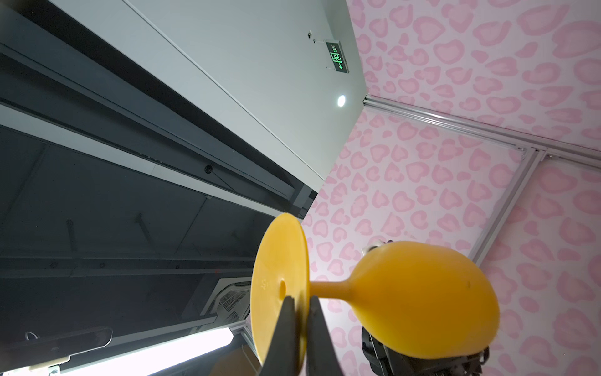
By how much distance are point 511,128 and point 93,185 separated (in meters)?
2.712

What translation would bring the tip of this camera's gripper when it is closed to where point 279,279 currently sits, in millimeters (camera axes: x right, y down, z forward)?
(-10, -1, 29)

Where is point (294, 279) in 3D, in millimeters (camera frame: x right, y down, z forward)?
(-2, 41, 102)

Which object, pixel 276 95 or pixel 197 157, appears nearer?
pixel 276 95

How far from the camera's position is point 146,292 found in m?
2.311

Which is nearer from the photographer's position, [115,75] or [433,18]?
[433,18]

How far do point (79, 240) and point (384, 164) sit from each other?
2631 millimetres

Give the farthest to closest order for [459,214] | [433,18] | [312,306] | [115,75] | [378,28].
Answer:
[115,75] > [459,214] > [378,28] > [433,18] > [312,306]

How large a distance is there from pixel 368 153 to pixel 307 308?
0.842 meters

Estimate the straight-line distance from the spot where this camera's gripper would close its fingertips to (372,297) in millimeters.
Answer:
44

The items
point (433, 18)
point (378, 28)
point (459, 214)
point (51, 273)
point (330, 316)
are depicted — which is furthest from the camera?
point (51, 273)

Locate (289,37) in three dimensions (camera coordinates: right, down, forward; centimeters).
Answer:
(-7.6, -119.2, 176.8)

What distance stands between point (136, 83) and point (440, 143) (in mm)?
1967

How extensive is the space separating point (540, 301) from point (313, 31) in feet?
7.115

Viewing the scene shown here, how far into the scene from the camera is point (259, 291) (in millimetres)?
143

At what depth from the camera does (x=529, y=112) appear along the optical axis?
1.794 ft

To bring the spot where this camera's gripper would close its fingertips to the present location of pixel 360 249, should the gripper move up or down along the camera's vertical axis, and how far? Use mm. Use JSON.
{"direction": "down", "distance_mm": 159}

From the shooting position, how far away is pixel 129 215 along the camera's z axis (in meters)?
2.134

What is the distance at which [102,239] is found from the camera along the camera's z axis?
80.25 inches

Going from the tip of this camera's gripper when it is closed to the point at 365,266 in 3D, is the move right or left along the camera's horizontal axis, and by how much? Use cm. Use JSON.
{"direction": "right", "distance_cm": 4.1}

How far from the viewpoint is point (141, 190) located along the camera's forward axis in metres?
2.130

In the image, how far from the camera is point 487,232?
596 mm

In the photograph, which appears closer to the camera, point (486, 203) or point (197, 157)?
point (486, 203)

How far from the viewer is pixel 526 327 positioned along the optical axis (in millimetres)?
533

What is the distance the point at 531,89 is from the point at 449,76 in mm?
175

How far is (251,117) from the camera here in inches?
72.16

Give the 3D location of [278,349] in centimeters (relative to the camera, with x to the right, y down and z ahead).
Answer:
(-0.6, 4.7, 6.5)
